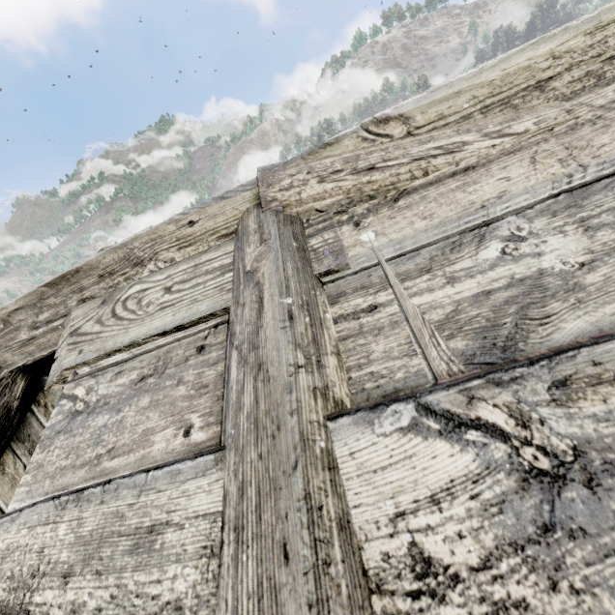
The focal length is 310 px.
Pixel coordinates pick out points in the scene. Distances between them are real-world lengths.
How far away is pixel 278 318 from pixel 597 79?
1.70 meters

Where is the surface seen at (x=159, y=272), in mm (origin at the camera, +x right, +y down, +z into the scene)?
(-865, -207, 1803)

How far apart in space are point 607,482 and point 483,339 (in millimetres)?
381

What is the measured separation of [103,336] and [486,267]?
1.76m

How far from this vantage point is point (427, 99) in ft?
4.59

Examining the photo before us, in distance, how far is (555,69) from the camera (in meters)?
1.32

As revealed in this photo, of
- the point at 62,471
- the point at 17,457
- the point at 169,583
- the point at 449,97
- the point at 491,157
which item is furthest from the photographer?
the point at 17,457

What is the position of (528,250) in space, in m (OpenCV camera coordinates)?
(0.68, -0.18, 0.95)

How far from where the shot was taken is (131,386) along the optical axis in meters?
1.31

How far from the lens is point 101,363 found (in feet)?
4.98

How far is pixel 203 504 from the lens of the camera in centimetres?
81

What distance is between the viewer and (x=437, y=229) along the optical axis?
116 centimetres

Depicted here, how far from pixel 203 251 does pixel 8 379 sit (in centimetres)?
183

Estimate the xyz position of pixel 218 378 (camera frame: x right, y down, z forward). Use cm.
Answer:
(-33, 26, 114)

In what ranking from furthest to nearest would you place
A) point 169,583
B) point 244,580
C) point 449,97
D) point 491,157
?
point 449,97, point 491,157, point 169,583, point 244,580

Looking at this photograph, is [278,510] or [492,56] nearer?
[278,510]

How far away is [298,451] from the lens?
28.9 inches

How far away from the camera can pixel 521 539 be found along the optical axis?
53cm

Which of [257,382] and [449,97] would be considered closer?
[257,382]

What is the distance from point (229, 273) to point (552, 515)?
1.35 m

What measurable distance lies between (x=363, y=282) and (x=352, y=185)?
0.56 metres

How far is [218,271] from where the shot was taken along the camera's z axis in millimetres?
1538
